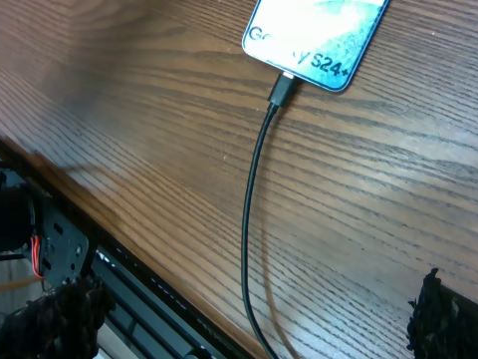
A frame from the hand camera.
### Scanning this photo from bottom to top, which of the dark rail at 96,263 or the phone at 319,35 do you reach last?
the phone

### In the picture, if the dark rail at 96,263 slid a little to the right, would the sideways gap between the dark rail at 96,263 and the phone at 319,35 widen?
no

### From the camera's view, a person staring at the dark rail at 96,263 hears 'look at the phone at 319,35'. Which way do they turn, left or right?
right

